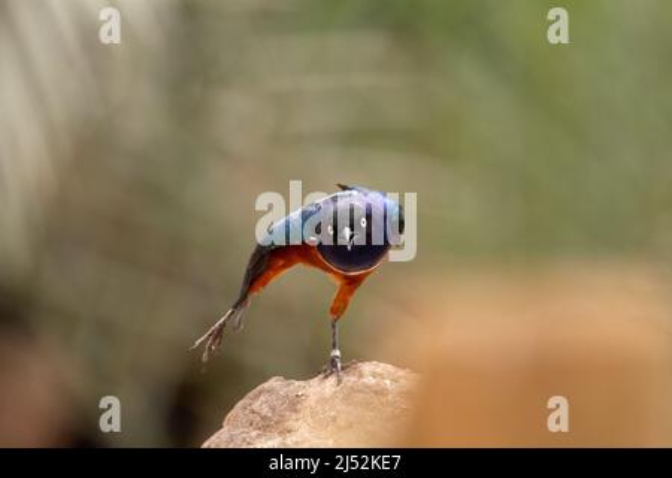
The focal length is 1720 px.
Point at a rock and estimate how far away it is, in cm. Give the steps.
Pixel: (323, 411)
Edges: (203, 444), (412, 393)
Size in the image = √((412 − 203)² + (444 − 393)²) = 215 px
Real size ≈ 11.7 cm
Depth = focal length × real size ÷ size in the image = 1720 × 11.7 ÷ 215 = 93.6 cm
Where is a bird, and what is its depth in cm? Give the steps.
Pixel: (324, 248)
Edges: (191, 348), (394, 200)
Size in the image = √((394 − 191)² + (348 − 200)²) = 251 px
Real size ≈ 13.2 cm
Depth = focal length × real size ÷ size in the image = 1720 × 13.2 ÷ 251 = 90.5 cm
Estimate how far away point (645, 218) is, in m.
1.191
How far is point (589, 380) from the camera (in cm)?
68.4
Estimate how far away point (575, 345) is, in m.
0.678
